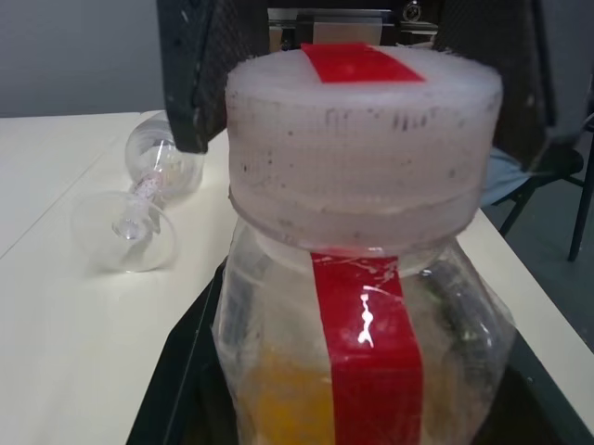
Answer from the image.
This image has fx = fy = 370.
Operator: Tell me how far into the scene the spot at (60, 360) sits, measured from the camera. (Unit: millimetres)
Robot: 213 mm
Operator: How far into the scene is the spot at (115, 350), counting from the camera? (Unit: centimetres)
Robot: 21.6 cm
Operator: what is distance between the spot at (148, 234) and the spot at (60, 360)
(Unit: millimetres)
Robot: 111 mm
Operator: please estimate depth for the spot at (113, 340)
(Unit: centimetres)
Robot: 22.2 cm
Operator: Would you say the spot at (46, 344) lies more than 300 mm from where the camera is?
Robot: no
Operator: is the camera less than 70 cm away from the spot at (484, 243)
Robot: yes
